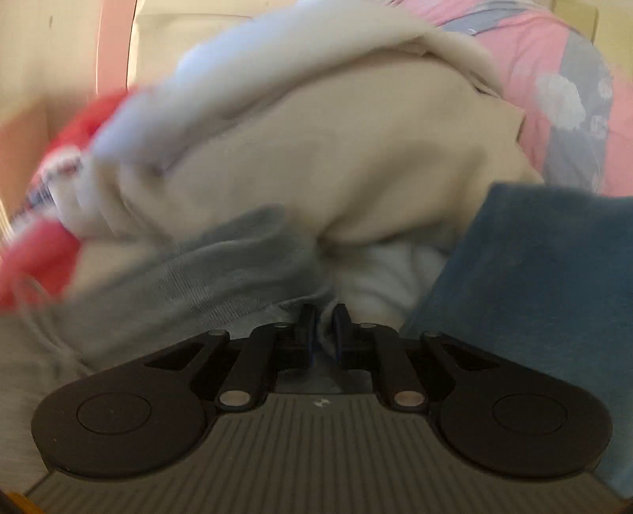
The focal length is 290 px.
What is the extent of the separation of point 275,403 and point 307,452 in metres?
0.016

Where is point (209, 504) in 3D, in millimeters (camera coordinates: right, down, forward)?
(-19, 39, 33)

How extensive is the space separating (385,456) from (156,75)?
0.879 meters

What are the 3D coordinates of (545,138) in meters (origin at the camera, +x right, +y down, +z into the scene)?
(0.380, -0.218, 0.362)

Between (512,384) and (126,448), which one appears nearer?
(126,448)

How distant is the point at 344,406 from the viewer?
6.2 centimetres

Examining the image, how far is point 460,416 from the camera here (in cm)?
5.5

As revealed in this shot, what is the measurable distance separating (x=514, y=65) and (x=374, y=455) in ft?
1.983

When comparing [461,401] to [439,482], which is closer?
[439,482]

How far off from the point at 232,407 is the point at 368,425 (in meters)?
0.030

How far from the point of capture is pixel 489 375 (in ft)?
0.220

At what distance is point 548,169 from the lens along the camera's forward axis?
37.6 cm

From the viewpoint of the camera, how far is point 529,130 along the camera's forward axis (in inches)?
14.41

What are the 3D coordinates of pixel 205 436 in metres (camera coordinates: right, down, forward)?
(-0.024, 0.036, 0.050)

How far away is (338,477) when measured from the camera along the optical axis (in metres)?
0.043

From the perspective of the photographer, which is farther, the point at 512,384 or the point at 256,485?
the point at 512,384

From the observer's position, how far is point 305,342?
0.096 metres

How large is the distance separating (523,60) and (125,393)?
66.5 centimetres

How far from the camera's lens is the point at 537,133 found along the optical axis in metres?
0.363

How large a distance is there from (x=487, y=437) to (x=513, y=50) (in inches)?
24.84

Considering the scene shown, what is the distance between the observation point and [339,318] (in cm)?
11.7
